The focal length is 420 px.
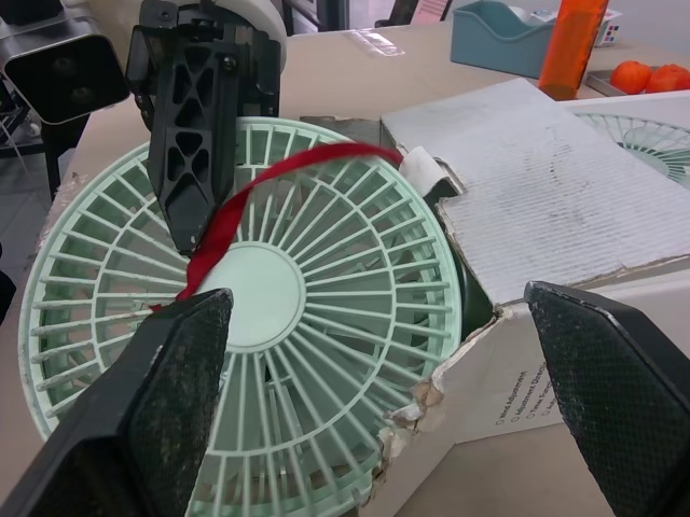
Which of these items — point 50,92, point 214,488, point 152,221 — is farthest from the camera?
point 50,92

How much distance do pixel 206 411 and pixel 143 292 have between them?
67mm

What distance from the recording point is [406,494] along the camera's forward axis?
15.2 centimetres

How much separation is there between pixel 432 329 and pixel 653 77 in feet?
1.669

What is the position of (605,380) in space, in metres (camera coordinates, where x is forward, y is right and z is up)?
(0.071, 0.044, -0.020)

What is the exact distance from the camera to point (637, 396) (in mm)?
64

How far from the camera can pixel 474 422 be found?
161 millimetres

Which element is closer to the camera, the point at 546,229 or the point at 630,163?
the point at 546,229

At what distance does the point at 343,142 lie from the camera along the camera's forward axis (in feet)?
0.462

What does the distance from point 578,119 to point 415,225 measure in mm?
136

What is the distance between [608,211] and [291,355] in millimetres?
125

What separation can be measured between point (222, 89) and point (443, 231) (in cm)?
8.8

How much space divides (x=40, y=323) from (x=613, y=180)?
210 millimetres

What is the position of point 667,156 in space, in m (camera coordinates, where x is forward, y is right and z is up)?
(0.189, 0.146, 0.049)

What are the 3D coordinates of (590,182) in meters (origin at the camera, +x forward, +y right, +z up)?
(0.169, 0.099, 0.033)

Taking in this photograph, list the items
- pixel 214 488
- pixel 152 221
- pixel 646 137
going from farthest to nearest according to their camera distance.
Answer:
pixel 646 137 > pixel 152 221 > pixel 214 488

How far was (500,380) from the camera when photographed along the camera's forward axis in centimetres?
14.2

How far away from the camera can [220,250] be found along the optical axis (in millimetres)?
133

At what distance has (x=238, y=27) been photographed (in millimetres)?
146

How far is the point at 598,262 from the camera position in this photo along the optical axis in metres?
0.133

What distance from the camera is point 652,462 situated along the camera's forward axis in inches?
2.40

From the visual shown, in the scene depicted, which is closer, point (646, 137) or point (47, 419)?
point (47, 419)
